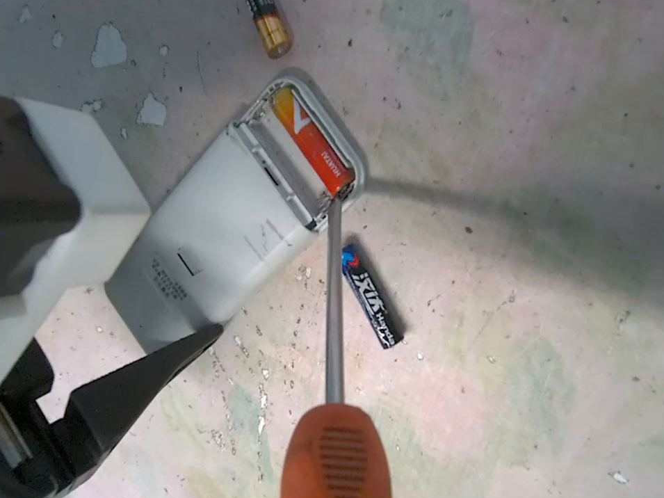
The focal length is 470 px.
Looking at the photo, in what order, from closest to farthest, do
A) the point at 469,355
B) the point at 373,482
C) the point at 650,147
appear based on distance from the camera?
the point at 373,482 < the point at 650,147 < the point at 469,355

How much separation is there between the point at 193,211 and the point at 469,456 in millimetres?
151

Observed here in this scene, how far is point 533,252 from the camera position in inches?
6.88

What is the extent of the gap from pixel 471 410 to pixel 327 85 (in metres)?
0.136

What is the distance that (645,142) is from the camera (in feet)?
0.529

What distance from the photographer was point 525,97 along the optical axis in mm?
173

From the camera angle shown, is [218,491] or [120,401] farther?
[218,491]

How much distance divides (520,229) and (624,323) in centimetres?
4.7

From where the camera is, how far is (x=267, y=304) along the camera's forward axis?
0.215 metres

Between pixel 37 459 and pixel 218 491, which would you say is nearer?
pixel 37 459

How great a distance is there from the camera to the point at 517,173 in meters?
0.175

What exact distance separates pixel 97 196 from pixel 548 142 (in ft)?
0.477

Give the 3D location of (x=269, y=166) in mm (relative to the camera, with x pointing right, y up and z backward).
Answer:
(-25, 29, -192)

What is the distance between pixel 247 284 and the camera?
202 mm

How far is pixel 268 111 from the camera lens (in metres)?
0.202

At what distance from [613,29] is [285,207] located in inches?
4.89

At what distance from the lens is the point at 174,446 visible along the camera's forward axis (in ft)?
0.791

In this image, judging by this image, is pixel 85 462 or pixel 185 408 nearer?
pixel 85 462

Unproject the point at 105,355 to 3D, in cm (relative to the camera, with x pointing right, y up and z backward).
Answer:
(-12.5, -5.6, -25.3)

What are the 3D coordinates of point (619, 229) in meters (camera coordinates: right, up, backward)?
(0.099, 0.006, -0.165)

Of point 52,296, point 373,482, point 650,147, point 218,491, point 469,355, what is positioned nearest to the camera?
point 373,482

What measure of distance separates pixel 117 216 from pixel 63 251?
14 millimetres

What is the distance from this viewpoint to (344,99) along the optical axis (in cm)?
19.5
